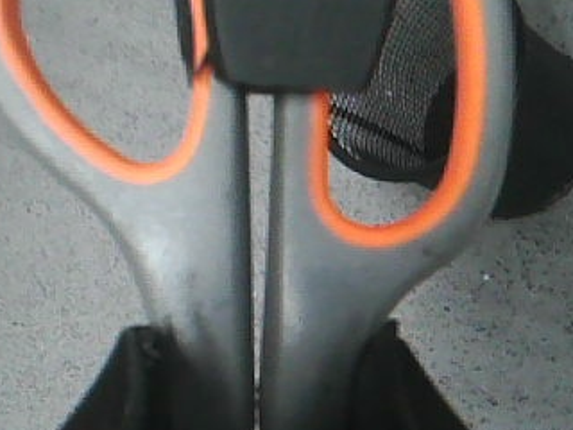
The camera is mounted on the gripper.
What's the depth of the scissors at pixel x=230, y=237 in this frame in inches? 4.2 in, roughly.
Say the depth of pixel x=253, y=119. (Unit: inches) 18.6 in, roughly.
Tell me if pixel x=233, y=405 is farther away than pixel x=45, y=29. nope
